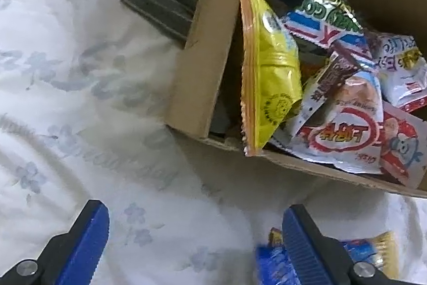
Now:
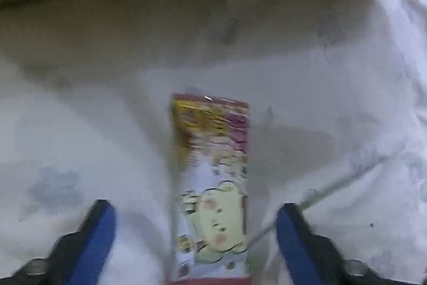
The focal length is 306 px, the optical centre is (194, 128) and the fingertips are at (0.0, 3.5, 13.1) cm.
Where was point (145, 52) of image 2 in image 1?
[267, 200]
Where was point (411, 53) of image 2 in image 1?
[395, 228]
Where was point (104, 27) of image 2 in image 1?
[251, 178]
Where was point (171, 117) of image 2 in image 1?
[269, 240]
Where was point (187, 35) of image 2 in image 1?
[288, 197]
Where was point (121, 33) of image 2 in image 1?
[258, 185]
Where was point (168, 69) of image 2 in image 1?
[274, 213]
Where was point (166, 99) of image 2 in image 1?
[269, 229]
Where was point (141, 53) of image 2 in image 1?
[265, 200]
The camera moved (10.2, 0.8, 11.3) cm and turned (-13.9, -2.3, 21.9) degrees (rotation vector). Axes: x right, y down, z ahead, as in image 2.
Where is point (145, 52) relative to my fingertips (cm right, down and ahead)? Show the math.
In image 1: (267, 200)
Lens distortion: small
With the camera's turn undone = (267, 200) rotated by (13.9, 2.3, -21.9) degrees = (286, 92)
Parallax in x = 286 - 145 = 141 px
Pixels from centre = 286 - 194 = 92 px
Depth = (focal length * move right - pixels from centre * move ahead) / parallax = (306 * 10.2 - 92 * 11.3) / 141 = (3121.2 - 1039.6) / 141 = 2081.6 / 141 = 14.8 cm
Right of the camera = (x - centre x) * depth / focal length = (145 - 194) * 14.8 / 306 = -2.4 cm
Down from the camera = (y - centre y) * depth / focal length = (52 - 128) * 14.8 / 306 = -3.7 cm
Offset = (right, down, depth) - fingertips = (-2.4, -3.7, 14.8) - (0.0, 3.5, 13.1) = (-2.4, -7.2, 1.7) cm
Between the fingers? no
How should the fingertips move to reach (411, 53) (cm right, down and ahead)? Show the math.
In image 1: (395, 228)
Lens distortion: too large to triangulate
Estimated depth: about 17.9 cm
Right of the camera: about 16.0 cm
Down from the camera: about -5.5 cm
Offset = (right, down, depth) - fingertips = (16.0, -5.5, 17.9) - (0.0, 3.5, 13.1) = (16.0, -9.0, 4.8) cm
Between the fingers? no
